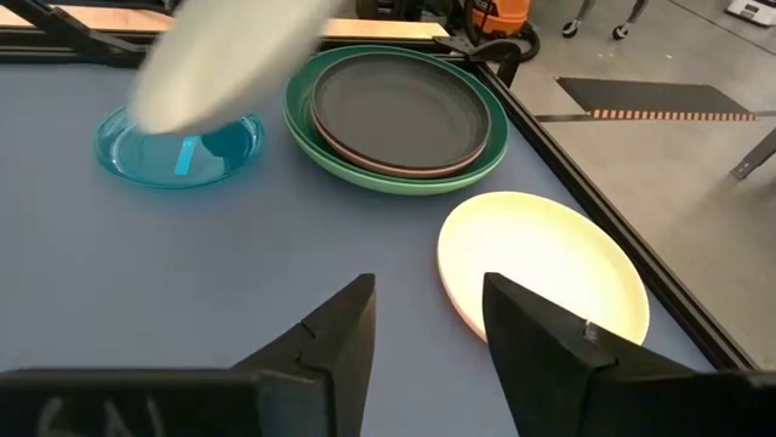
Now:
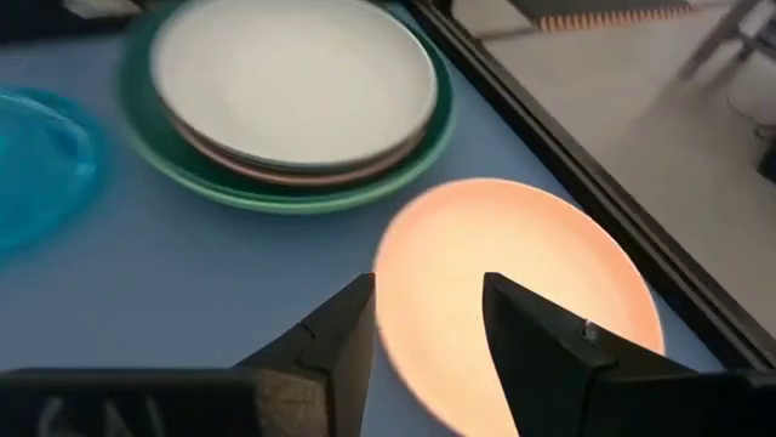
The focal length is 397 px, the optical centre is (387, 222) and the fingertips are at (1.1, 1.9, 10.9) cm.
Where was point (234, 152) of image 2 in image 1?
[349, 143]
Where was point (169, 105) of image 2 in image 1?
[314, 112]
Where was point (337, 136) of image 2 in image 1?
[416, 149]
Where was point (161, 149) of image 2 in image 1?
[304, 136]
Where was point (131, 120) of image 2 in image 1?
[289, 117]
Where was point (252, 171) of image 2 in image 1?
[358, 157]
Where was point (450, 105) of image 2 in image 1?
[504, 143]
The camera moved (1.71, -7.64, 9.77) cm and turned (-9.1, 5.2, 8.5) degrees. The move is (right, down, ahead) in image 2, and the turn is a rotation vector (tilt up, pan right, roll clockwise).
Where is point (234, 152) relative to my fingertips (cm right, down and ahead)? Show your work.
In image 1: (349, 143)
Lens distortion: small
Corrected for the turn = (349, 143) rotated by (9.1, -5.2, -8.5) degrees = (293, 83)
Shift in y = 83 - 152 = -69 px
Pixels from centre = 83 - 222 = -139 px
Depth = (focal length · move down - pixels from centre · move ahead) / shift = (397 · (-7.64) - (-139) · 9.77) / (-69) = (-3033.08 - (-1358.03)) / (-69) = -1675.05 / (-69) = 24.3 cm
Right of the camera = (x - centre x) · depth / focal length = (234 - 387) · 24.3 / 397 = -9.4 cm
Down from the camera = (y - centre y) · depth / focal length = (152 - 222) · 24.3 / 397 = -4.3 cm
From the fingertips = (right, down, depth) - fingertips = (-9.4, -4.3, 24.3) - (1.1, 1.9, 10.9) = (-10.5, -6.2, 13.4) cm
If I closed now, would that point be between the fingertips? no
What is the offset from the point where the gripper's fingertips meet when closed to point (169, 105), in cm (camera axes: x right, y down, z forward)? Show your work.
In image 1: (314, 112)
Lens distortion: small
Corrected for the turn = (314, 112) rotated by (9.1, -5.2, -8.5) degrees = (249, 53)
Shift in x = 249 - 169 = 80 px
Pixels from centre = 249 - 387 = -138 px
Depth = (focal length · move right - pixels from centre · move ahead) / shift = (397 · 1.71 - (-138) · 9.77) / 80 = (678.87 - (-1348.26)) / 80 = 2027.13 / 80 = 25.3 cm
Right of the camera ≈ -14.1 cm
Down from the camera ≈ -7.6 cm
From the fingertips = (right, down, depth) - fingertips = (-14.1, -7.6, 25.3) - (1.1, 1.9, 10.9) = (-15.2, -9.5, 14.4) cm
If I closed now, would that point be between the fingertips? no
